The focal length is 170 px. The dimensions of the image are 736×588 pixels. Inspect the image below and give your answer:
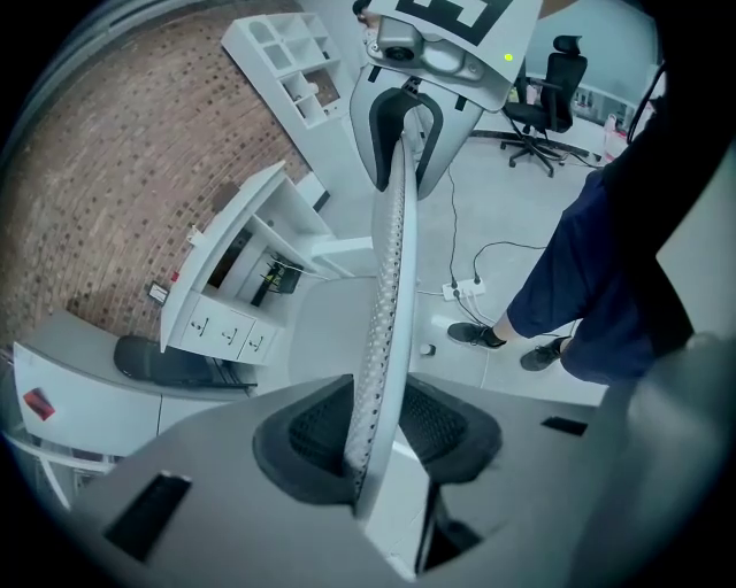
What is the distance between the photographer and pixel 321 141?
1147 mm

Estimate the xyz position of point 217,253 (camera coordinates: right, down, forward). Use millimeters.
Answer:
(-764, -190, 691)

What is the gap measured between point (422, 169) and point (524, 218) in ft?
4.198

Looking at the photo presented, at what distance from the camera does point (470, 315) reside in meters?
0.793

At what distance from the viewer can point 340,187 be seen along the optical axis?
161.8 cm

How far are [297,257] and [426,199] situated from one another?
1080 mm

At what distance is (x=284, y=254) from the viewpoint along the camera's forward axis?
4.272ft

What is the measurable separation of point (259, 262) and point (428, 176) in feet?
5.072

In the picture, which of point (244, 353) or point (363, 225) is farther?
point (363, 225)

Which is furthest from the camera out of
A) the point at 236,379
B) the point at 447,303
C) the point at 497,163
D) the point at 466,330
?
the point at 497,163

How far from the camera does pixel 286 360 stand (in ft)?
3.543

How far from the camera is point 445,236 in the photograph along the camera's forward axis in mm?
1030

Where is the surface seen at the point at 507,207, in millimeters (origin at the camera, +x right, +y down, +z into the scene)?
(945, -582, 948)

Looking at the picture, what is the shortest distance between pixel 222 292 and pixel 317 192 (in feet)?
4.399

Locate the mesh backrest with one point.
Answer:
[391, 264]

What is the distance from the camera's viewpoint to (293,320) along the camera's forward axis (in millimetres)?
1204

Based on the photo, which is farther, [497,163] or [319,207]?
[319,207]

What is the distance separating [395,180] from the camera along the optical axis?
0.374 feet
